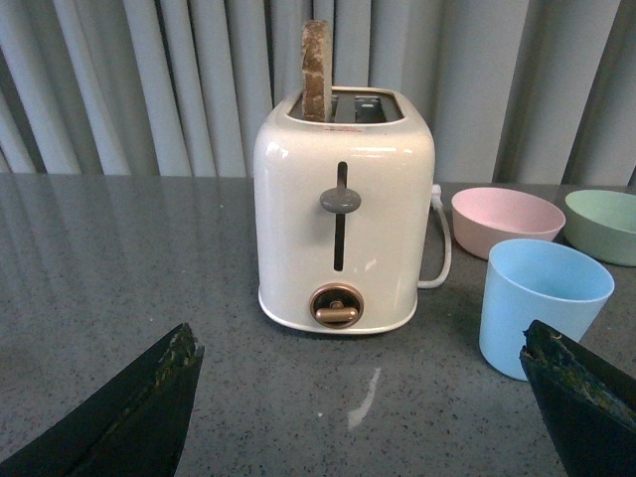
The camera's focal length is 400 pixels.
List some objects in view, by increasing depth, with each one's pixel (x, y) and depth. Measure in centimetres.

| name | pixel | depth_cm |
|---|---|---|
| white toaster | [343, 204] | 22.7 |
| light blue cup | [564, 288] | 28.7 |
| bread slice | [317, 48] | 29.4 |
| green cup | [600, 224] | 40.4 |
| pink cup | [483, 218] | 49.1 |
| gray curtain | [539, 91] | 57.2 |

